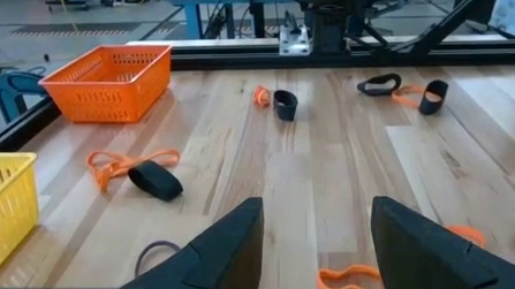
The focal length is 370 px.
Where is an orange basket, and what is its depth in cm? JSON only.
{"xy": [105, 89], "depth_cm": 42.7}
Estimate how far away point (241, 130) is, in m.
0.432
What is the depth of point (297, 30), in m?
0.704
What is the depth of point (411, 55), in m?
0.600
